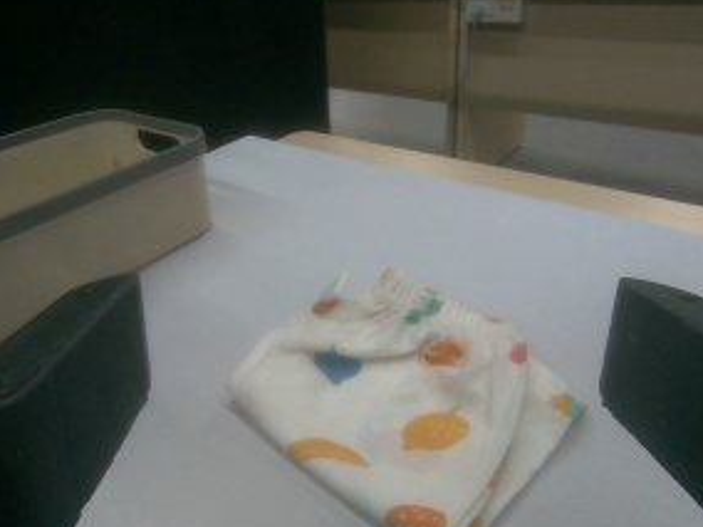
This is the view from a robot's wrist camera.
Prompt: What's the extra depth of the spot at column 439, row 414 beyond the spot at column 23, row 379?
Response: 22.4 centimeters

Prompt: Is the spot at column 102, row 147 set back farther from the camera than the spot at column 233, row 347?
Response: Yes

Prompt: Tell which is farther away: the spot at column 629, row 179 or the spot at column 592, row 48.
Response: The spot at column 629, row 179

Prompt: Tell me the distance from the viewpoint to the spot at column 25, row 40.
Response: 86.9 centimeters

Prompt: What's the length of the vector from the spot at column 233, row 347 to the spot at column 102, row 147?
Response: 33.2 centimeters

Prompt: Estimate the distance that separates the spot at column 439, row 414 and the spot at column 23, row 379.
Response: 24.8 centimeters

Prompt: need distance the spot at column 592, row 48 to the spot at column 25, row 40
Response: 136.1 centimeters

